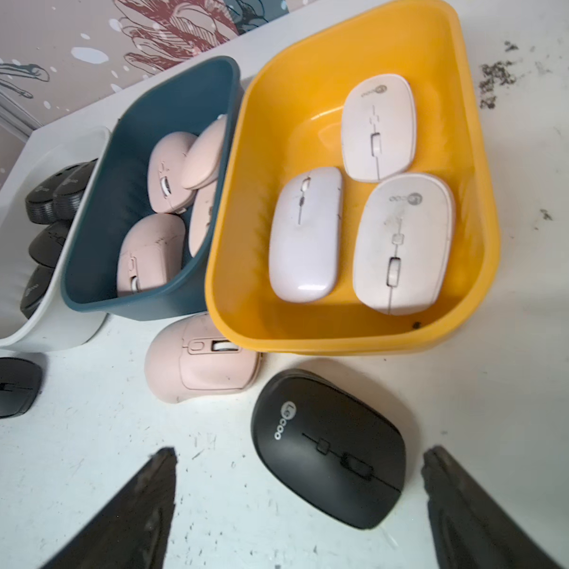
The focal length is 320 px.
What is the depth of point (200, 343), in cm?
22.7
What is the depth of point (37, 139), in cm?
64.9
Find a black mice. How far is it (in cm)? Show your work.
Pixel: (329, 447)
Opposite edges: (257, 402), (399, 493)
Span in the image = sqrt((399 - 257)^2 + (493 - 402)^2) = 169 px
Real span ≈ 9.1 cm
Distance from the camera = focal length * real span / span in the image = 320 * 9.1 / 169 = 17.2 cm
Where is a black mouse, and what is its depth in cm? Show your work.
Pixel: (4, 384)
Opposite edges: (1, 357), (1, 417)
Span in the image = 417 - 357 = 60 px
Real span ≈ 5.9 cm
Distance from the camera = focal length * real span / span in the image = 320 * 5.9 / 60 = 31.5 cm
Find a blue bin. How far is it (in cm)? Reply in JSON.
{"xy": [203, 93], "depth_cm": 34.8}
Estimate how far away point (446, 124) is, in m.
0.242
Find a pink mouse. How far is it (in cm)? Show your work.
Pixel: (197, 364)
Opposite edges: (194, 315), (208, 394)
Span in the image = sqrt((208 - 194)^2 + (394 - 315)^2) = 80 px
Real span ≈ 5.6 cm
Distance from the camera = focal length * real span / span in the image = 320 * 5.6 / 80 = 22.4 cm
